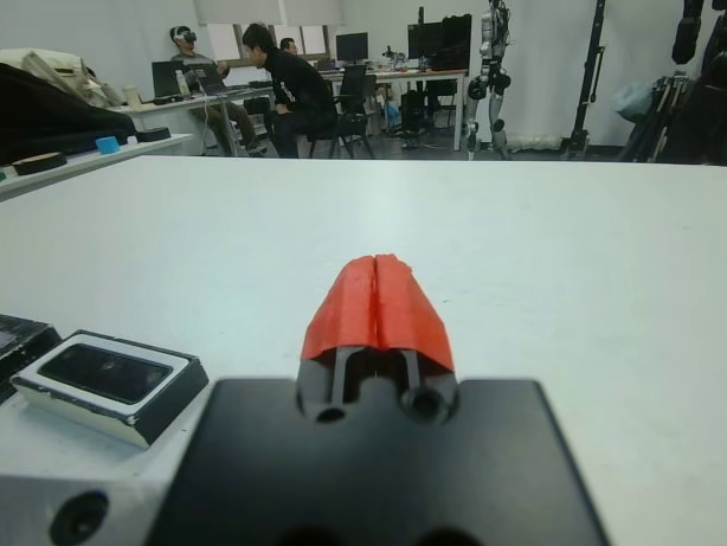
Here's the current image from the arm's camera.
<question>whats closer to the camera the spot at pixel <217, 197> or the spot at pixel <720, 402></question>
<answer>The spot at pixel <720, 402>.</answer>
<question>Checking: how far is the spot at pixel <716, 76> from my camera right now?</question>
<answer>1.369 metres.</answer>
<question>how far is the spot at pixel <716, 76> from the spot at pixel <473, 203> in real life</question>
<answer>1.703 metres.</answer>
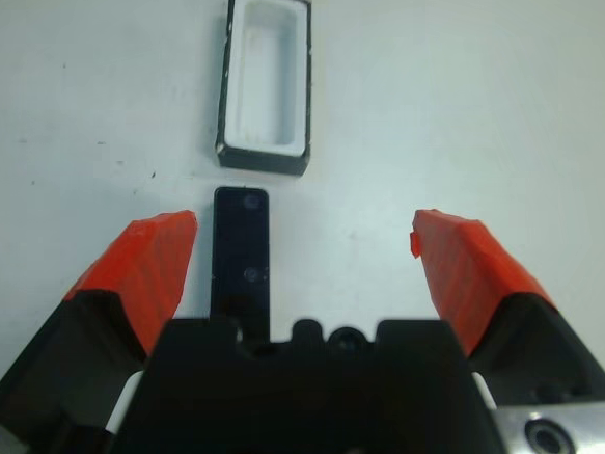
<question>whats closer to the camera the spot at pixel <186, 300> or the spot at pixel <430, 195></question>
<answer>The spot at pixel <186, 300>.</answer>
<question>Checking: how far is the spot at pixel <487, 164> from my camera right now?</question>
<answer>0.221 metres.</answer>
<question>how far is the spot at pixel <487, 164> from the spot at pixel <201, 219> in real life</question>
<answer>0.196 metres.</answer>
